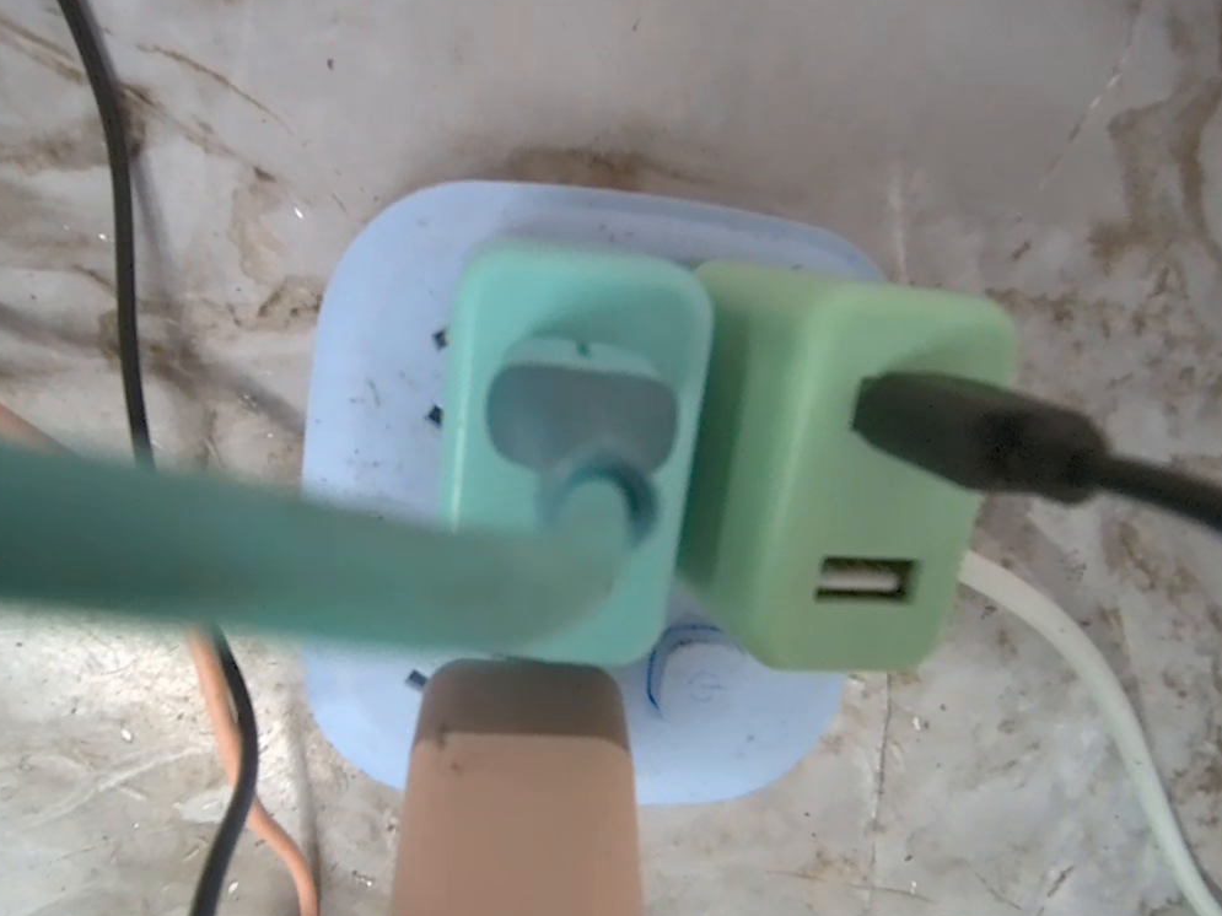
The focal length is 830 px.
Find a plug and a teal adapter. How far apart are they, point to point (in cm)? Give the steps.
Plug: pixel (823, 534), depth ≈ 8.6 cm
Teal adapter: pixel (577, 330), depth ≈ 7.8 cm
Offset in the image plane ≈ 3.2 cm
Depth offset = 8.6 - 7.8 = 0.8 cm
Distance = sqrt(offset in the image plane^2 + depth offset^2) = sqrt(3.2^2 + 0.8^2) = 3.3 cm
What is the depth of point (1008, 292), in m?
0.163
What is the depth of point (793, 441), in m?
0.083
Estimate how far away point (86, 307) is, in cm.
14.6
